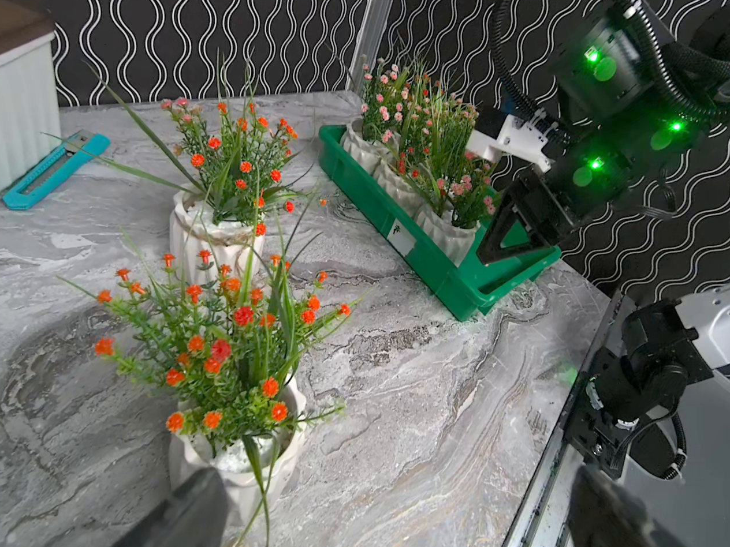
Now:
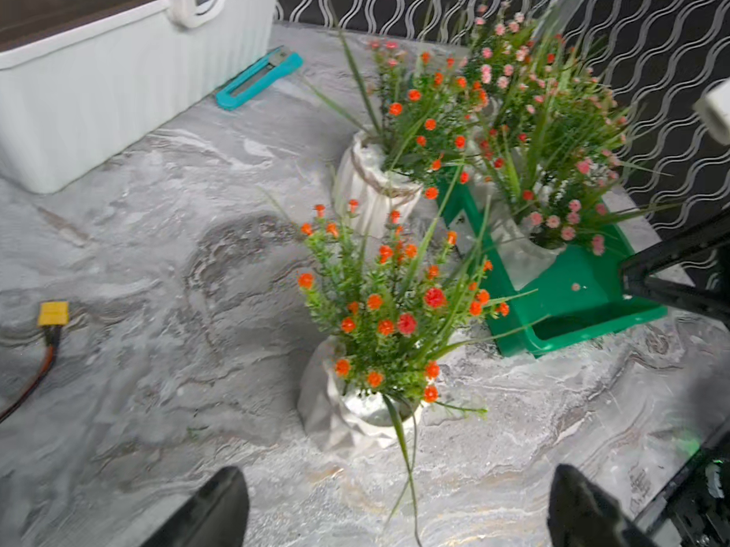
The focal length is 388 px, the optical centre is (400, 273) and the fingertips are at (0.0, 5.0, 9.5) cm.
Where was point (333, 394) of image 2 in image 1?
[192, 459]
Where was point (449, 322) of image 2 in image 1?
[284, 338]
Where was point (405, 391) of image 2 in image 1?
[260, 421]
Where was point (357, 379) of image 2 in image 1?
[200, 429]
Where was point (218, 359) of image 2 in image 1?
[59, 481]
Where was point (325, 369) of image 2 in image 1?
[179, 438]
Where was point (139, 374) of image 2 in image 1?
out of view
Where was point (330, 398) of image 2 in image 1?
[191, 465]
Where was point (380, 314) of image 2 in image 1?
[207, 354]
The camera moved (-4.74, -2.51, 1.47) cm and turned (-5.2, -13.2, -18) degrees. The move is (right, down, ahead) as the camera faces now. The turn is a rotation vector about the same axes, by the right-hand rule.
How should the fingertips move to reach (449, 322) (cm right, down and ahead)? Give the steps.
Match in image 1: (284, 338)
Lens distortion: small
With the camera's turn undone = (284, 338) rotated by (5.2, 13.2, 18) degrees = (368, 277)
Shift in x = 368 - 449 = -81 px
Pixels from centre = 368 - 400 = -32 px
Depth = (focal length * move right - pixels from centre * move ahead) / shift = (388 * (-4.74) - (-32) * 1.47) / (-81) = (-1839.12 - (-47.04)) / (-81) = -1792.08 / (-81) = 22.1 cm
Right of the camera ~ 2.8 cm
Down from the camera ~ 2.6 cm
Offset = (right, down, depth) - fingertips = (2.8, 2.6, 22.1) - (0.0, 5.0, 9.5) = (2.8, -2.4, 12.6) cm
Between the fingers? no
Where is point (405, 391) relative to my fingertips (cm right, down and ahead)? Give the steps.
Match in image 1: (260, 421)
Lens distortion: small
With the camera's turn undone = (260, 421) rotated by (5.2, 13.2, 18) degrees = (326, 342)
Shift in x = 326 - 405 = -79 px
Pixels from centre = 326 - 400 = -74 px
Depth = (focal length * move right - pixels from centre * move ahead) / shift = (388 * (-4.74) - (-74) * 1.47) / (-79) = (-1839.12 - (-108.78)) / (-79) = -1730.34 / (-79) = 21.9 cm
Right of the camera ~ 0.3 cm
Down from the camera ~ 6.2 cm
Offset = (right, down, depth) - fingertips = (0.3, 6.2, 21.9) - (0.0, 5.0, 9.5) = (0.3, 1.2, 12.4) cm
Between the fingers? no
